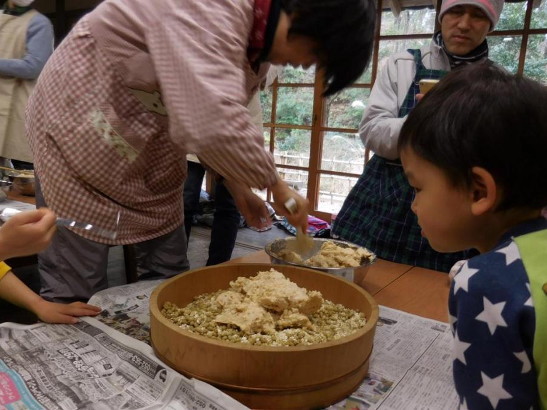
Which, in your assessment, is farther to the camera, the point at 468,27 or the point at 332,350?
the point at 468,27

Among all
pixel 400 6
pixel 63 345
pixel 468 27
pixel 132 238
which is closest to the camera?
pixel 63 345

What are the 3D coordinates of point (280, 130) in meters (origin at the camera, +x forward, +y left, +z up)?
(4.34, -0.07, 0.74)

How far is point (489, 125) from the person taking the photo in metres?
0.53

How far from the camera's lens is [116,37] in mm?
912

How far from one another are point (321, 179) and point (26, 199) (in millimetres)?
2629

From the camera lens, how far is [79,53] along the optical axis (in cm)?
96

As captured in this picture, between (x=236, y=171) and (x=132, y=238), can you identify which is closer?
(x=236, y=171)

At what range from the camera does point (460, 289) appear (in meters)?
0.52

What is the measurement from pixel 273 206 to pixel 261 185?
194mm

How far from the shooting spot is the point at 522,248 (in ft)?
1.68

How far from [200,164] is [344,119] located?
2051 millimetres

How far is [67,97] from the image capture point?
0.97 meters

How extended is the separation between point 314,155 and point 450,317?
11.7 ft

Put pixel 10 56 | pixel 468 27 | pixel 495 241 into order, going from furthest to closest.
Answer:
pixel 10 56
pixel 468 27
pixel 495 241

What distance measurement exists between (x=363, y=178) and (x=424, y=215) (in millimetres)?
918

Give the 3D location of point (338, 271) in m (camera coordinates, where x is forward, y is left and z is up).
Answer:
(1.04, -0.16, -0.16)

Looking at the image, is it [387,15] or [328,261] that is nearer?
[328,261]

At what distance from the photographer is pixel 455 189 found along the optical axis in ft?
1.90

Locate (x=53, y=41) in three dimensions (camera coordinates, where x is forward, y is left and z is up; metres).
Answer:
(2.12, 1.06, 0.79)

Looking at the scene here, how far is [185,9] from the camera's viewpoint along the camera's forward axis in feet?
2.47

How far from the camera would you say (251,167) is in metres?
0.79

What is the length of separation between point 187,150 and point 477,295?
0.52 metres
